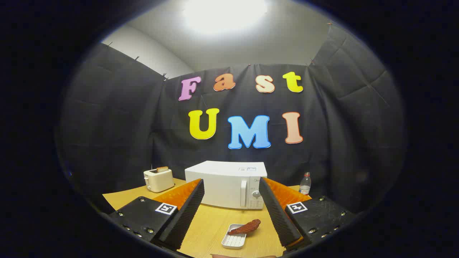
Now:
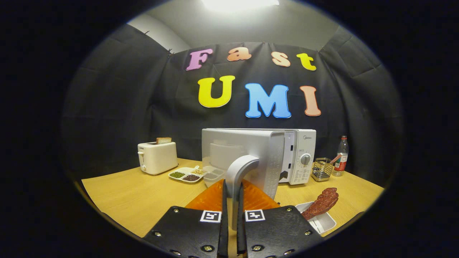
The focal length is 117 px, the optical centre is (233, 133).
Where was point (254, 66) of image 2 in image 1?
[237, 95]
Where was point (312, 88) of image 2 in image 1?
[295, 114]
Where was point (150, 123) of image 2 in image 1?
[152, 149]
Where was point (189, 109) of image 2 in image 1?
[182, 139]
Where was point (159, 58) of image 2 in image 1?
[155, 85]
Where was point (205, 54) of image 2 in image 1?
[194, 83]
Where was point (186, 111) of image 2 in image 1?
[180, 141]
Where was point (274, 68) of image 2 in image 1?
[257, 96]
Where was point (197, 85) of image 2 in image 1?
[188, 117]
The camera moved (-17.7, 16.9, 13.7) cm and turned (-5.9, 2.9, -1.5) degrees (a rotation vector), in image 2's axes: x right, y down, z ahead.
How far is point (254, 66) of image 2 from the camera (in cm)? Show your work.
Match in image 1: (237, 95)
Lens distortion: too large to triangulate
Depth by eye ~ 85.2 cm
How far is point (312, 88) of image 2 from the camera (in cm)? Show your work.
Match in image 1: (295, 114)
Lens distortion: too large to triangulate
Depth by eye ~ 75.4 cm
